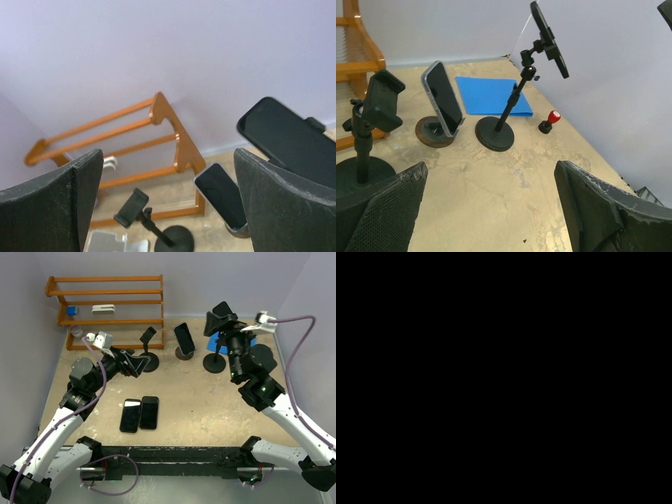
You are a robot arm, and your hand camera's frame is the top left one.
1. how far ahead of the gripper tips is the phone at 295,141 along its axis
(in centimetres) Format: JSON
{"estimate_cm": 9.1}
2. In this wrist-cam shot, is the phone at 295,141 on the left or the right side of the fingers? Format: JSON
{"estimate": "right"}
